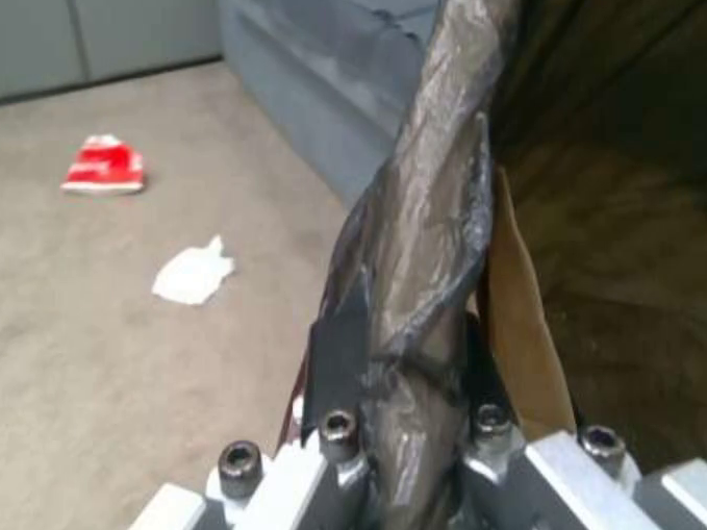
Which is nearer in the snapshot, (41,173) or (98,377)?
(98,377)

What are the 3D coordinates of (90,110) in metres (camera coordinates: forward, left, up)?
(1.205, 0.619, 0.272)

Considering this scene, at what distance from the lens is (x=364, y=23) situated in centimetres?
72.4

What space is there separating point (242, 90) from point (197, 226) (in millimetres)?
536

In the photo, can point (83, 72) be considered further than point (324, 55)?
Yes

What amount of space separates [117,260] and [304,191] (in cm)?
33.8

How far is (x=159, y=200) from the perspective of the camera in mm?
923

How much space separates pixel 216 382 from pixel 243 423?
6.4cm

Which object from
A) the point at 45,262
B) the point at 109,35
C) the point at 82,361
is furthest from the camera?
the point at 109,35

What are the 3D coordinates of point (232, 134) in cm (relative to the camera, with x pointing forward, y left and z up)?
(112.7, 26.2, 21.2)

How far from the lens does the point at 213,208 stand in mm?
906

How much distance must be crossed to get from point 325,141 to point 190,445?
539mm

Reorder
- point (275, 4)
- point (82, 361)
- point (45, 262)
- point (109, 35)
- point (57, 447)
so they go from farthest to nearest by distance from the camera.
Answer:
point (109, 35) > point (275, 4) > point (45, 262) > point (82, 361) > point (57, 447)

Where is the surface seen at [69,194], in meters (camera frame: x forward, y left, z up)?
(0.939, 0.523, 0.098)

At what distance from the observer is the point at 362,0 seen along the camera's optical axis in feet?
2.42

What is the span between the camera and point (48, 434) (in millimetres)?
548

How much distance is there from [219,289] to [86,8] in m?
0.88

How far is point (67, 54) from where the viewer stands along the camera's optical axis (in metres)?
1.29

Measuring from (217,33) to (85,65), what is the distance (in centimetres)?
34.9

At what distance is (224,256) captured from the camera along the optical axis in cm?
79.9

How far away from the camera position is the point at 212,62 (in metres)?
1.47

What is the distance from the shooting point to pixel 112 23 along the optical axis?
1.32 meters

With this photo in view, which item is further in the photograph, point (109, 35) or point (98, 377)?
point (109, 35)
